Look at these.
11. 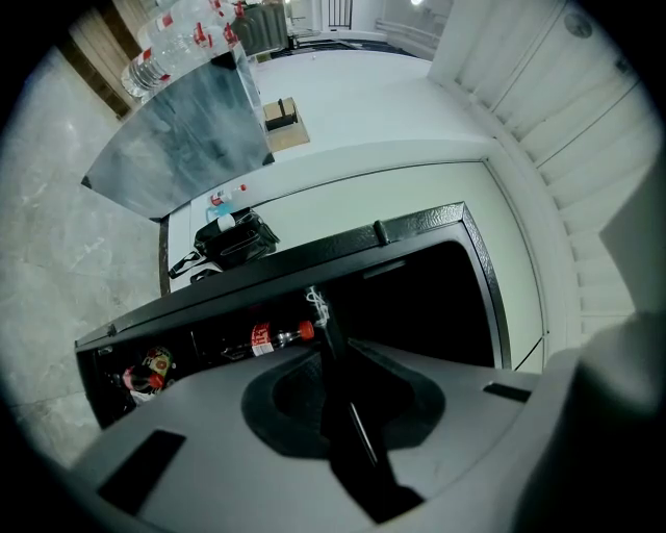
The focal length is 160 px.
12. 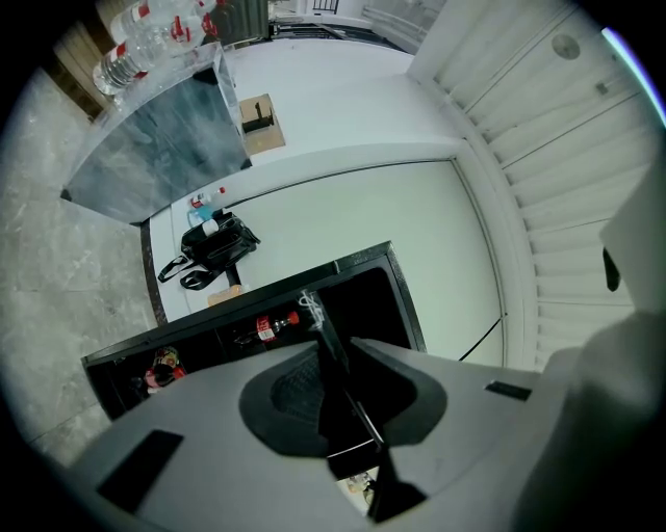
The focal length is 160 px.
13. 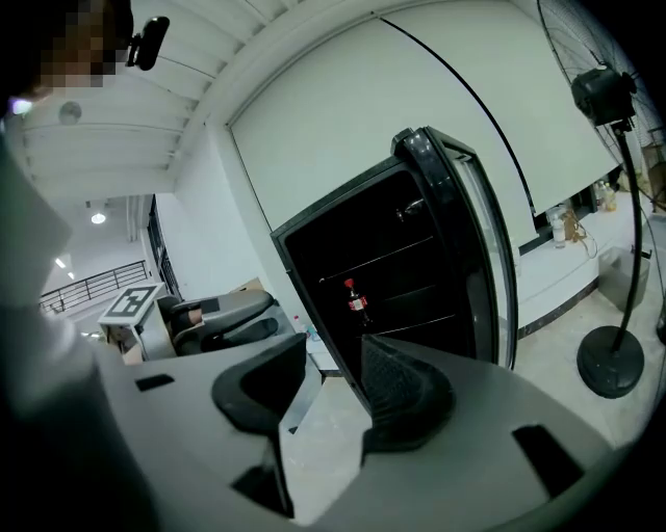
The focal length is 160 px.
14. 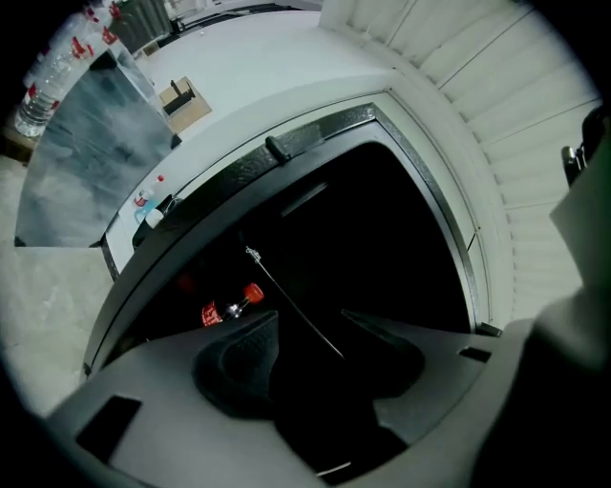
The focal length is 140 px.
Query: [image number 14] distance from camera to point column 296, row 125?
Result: Roughly 784 millimetres from the viewpoint.
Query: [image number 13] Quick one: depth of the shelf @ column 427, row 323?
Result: Roughly 352 millimetres from the viewpoint.
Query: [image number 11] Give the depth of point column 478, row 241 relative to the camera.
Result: I'd say 131 millimetres.
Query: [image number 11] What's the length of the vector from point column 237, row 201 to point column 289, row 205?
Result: Best guess: 312 millimetres.
